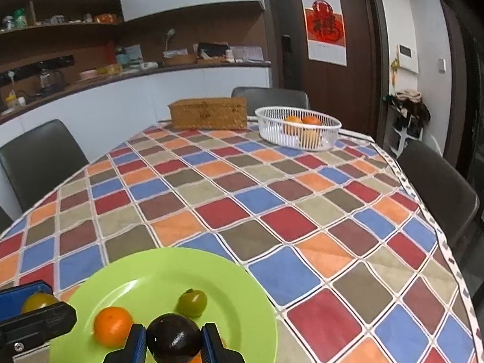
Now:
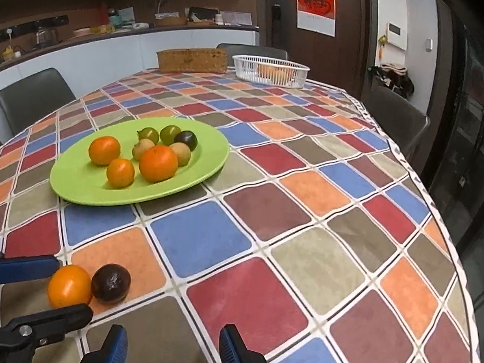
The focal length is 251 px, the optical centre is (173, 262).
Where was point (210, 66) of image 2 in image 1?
[230, 122]
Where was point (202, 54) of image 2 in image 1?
[220, 108]
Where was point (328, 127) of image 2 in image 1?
[378, 227]
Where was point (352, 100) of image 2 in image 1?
[385, 156]
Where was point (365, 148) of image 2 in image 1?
[416, 257]
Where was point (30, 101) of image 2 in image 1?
[34, 159]
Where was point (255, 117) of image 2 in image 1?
[298, 227]
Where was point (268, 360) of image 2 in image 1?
out of view
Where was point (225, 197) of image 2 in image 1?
out of view
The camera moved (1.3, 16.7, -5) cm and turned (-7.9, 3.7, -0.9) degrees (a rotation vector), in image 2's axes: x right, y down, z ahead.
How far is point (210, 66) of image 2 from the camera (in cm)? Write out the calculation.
Same point in image 1: (230, 122)
Lens distortion: too large to triangulate
Depth: about 68.8 cm
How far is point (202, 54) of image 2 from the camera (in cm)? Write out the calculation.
Same point in image 1: (220, 108)
Lens distortion: too large to triangulate
Depth: about 66.2 cm
